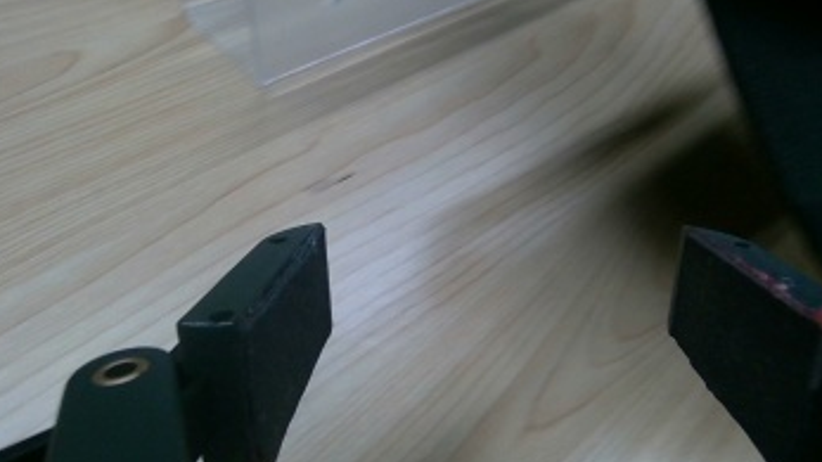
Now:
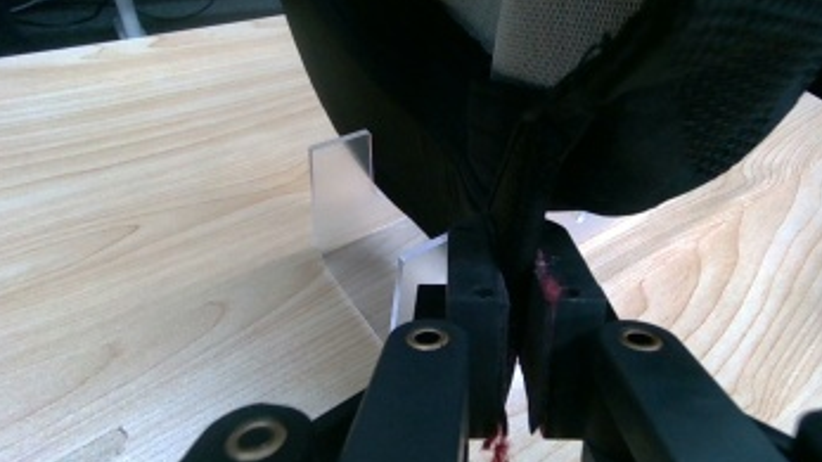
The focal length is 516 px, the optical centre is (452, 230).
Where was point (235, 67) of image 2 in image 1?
out of view
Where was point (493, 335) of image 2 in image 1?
on the gripper
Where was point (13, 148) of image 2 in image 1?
out of view
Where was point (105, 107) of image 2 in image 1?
out of view
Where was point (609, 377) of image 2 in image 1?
on the gripper
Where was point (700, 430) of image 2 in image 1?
on the gripper
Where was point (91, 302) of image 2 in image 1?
out of view
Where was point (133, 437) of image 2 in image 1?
out of view
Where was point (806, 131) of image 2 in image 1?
out of view
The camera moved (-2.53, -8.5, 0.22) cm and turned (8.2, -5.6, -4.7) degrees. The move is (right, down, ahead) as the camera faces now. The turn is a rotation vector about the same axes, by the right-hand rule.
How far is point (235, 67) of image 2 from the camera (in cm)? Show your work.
In image 1: out of view, so can't triangulate
Depth ~ 35.0 cm
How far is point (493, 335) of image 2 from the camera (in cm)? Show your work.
In image 1: it moves with the camera, so can't triangulate
Depth ~ 8.0 cm
